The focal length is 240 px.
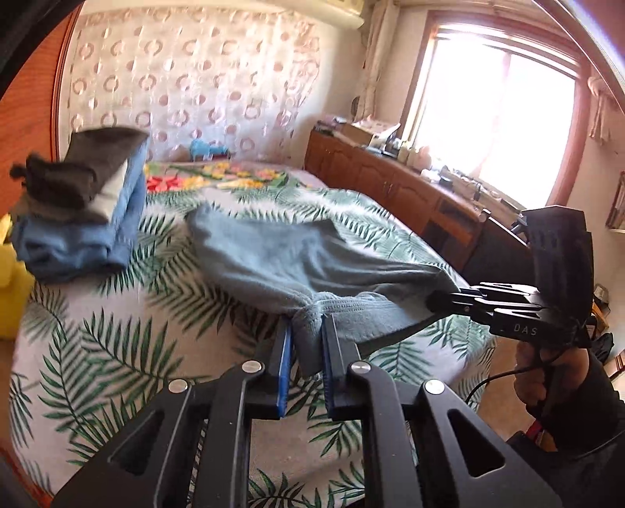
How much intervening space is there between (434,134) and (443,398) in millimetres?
2186

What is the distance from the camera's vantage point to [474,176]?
4.614 feet

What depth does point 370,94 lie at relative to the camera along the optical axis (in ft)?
5.798

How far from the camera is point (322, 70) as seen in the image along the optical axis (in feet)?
5.728

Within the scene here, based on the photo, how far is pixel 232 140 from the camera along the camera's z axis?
1.841 metres

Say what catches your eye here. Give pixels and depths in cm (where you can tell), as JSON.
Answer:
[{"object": "wooden cabinet", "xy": [391, 183], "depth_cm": 152.6}, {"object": "pants", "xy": [281, 262]}]

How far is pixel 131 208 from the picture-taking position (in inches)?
10.26

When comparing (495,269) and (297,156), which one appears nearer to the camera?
(495,269)

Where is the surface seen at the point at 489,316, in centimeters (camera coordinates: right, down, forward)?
(13.6, 4.0, 13.8)

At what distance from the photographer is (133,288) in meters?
0.208

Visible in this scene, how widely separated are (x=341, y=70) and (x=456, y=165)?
4.673ft

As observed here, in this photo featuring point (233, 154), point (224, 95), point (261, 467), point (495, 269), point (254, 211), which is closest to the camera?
point (261, 467)

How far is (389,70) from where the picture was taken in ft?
5.279

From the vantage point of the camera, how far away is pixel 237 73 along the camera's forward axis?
1468mm

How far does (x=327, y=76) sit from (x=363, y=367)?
251.7 cm

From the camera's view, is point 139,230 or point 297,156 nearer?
point 139,230

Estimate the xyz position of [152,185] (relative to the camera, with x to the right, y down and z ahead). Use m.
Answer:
(-0.720, -0.362, 0.925)

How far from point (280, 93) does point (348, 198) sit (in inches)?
71.47
